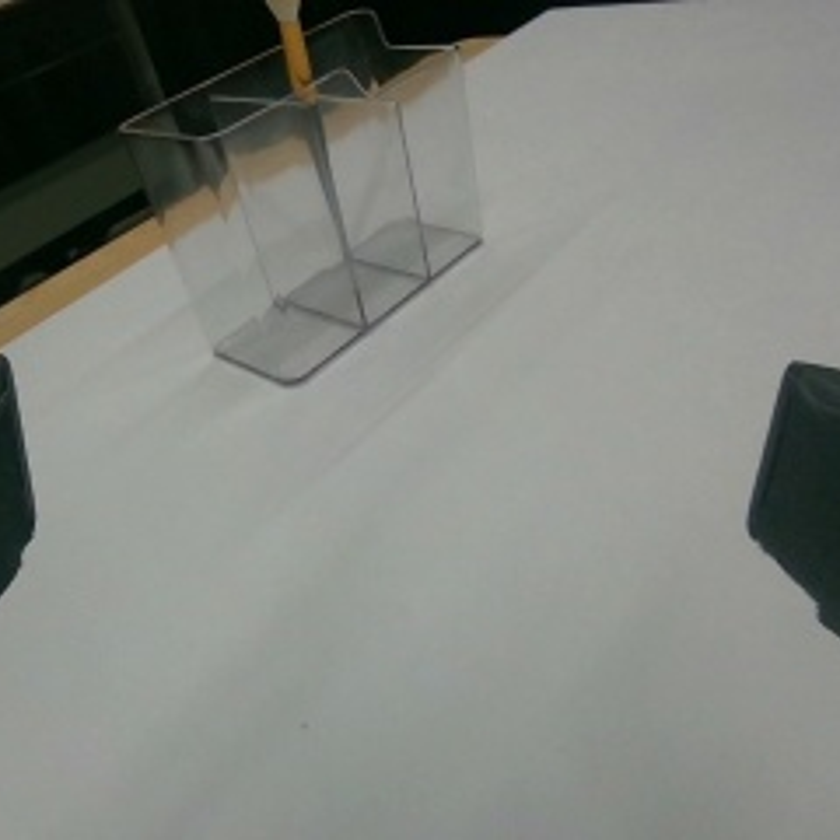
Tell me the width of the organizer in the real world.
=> 0.132 metres
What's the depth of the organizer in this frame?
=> 0.270 metres
